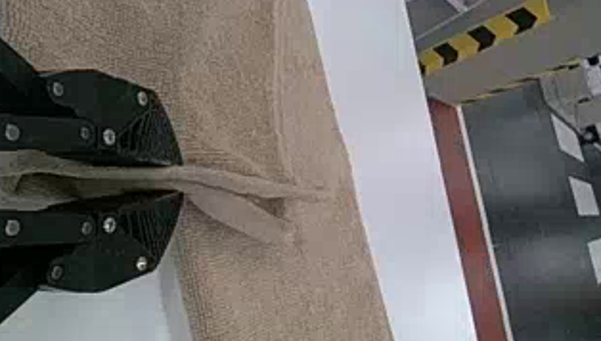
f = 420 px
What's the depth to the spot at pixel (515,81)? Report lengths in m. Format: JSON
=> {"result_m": 2.55}
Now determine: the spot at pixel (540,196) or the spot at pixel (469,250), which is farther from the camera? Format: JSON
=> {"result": "spot at pixel (540,196)"}
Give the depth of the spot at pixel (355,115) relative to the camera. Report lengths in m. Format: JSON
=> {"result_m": 0.39}
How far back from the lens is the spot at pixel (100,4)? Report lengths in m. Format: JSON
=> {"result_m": 0.24}
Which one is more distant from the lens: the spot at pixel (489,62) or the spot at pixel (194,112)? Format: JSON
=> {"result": "spot at pixel (489,62)"}
